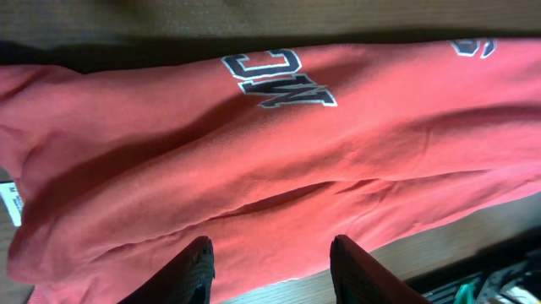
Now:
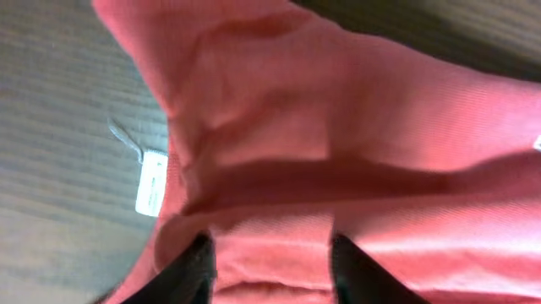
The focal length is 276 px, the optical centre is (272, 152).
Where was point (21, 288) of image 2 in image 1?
out of view
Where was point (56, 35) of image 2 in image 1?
out of view
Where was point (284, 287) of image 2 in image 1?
[197, 227]
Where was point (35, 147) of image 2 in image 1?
out of view
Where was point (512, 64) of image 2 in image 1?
[262, 43]
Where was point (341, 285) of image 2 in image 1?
on the gripper
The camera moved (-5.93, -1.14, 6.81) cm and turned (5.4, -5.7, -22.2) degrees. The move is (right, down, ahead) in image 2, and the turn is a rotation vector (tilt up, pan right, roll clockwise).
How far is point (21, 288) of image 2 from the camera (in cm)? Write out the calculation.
Match in image 1: out of view, so can't triangulate
Depth by eye ≈ 14.3 cm
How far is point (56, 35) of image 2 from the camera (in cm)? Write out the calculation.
Match in image 1: out of view, so can't triangulate
Depth by eye ≈ 9.3 cm
